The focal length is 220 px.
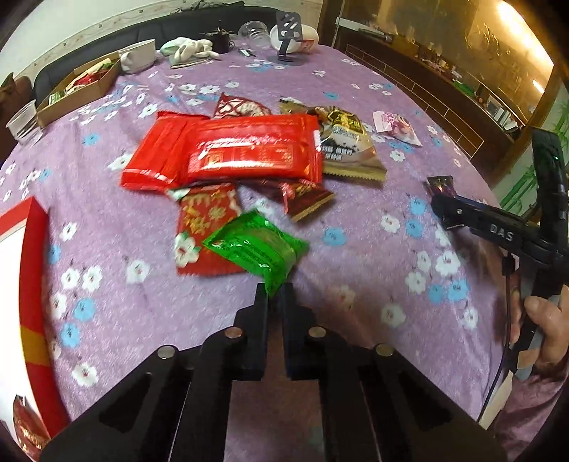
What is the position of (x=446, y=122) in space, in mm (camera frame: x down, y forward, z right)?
(-466, 611, 726)

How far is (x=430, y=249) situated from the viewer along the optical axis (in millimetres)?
158

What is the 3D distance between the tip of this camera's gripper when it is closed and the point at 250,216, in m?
0.049

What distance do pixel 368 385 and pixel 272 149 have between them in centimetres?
15.2

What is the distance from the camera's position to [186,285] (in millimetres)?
123

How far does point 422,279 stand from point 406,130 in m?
0.204

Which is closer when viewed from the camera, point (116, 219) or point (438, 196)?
point (116, 219)

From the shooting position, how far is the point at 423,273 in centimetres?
14.6

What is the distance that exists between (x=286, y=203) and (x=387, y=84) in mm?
430

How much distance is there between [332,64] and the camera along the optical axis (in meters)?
0.378

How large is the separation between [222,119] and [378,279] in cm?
17.6

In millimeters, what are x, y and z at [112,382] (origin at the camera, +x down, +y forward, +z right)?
(89, 81, -97)

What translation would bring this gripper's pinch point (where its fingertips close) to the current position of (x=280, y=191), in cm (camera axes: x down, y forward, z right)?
(-6.7, 3.6, 0.6)

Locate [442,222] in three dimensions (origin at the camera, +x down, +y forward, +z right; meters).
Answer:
(-0.011, 0.174, 0.171)

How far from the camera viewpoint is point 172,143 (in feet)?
0.533

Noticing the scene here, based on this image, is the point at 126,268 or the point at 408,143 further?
the point at 408,143

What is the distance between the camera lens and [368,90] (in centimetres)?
31.3

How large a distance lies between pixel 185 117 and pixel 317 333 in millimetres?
215

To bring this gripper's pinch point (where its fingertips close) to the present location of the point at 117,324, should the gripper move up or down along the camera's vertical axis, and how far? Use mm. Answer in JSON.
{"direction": "down", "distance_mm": 22}

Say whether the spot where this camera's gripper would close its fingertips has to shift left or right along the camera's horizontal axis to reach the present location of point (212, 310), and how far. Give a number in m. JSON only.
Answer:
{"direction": "left", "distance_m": 0.035}

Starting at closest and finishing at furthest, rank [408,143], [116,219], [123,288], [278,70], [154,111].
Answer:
[123,288] → [116,219] → [154,111] → [408,143] → [278,70]

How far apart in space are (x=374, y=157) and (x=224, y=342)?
0.170 m

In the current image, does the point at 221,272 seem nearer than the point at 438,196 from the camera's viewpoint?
Yes

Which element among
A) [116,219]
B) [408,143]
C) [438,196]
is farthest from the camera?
[408,143]

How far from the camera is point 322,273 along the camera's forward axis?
138 mm

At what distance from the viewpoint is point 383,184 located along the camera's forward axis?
0.191 m

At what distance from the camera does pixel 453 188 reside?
0.175 m
